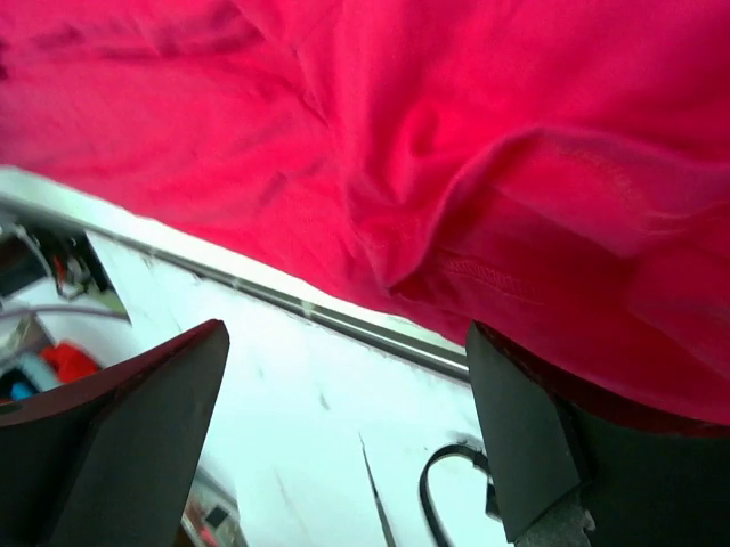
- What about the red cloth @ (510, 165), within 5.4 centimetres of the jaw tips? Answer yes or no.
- No
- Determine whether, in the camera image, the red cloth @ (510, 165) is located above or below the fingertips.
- Above
